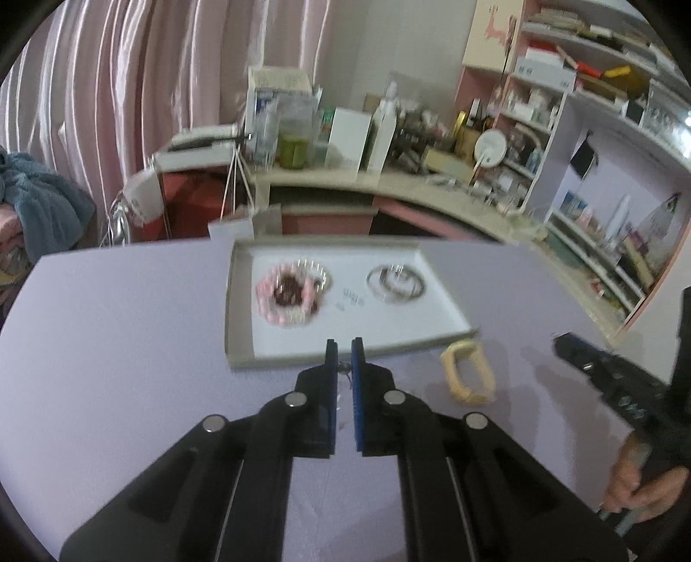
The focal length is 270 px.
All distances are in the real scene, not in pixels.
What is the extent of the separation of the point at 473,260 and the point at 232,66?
964 millimetres

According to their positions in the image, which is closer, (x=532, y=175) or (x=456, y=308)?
(x=456, y=308)

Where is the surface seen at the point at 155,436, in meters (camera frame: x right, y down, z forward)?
(-0.168, 0.136, 0.161)

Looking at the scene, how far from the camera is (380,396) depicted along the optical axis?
0.272 feet

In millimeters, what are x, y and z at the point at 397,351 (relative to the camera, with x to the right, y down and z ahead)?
(57, 74, 279)

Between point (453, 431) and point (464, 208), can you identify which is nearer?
point (453, 431)

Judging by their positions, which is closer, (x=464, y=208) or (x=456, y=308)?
(x=456, y=308)

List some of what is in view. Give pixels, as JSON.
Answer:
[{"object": "yellow bangle", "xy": [469, 375]}]

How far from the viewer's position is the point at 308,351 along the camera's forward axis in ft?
0.883

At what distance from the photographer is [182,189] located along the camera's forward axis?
583mm

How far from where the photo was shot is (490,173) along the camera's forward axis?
92.9 cm

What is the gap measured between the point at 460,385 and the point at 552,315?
0.338 m

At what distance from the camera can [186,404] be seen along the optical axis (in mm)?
195

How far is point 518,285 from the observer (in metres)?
0.457

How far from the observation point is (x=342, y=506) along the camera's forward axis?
158 millimetres

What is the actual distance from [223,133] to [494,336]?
0.876 m

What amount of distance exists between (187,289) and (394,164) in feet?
2.799

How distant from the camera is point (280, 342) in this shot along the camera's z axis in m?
0.270
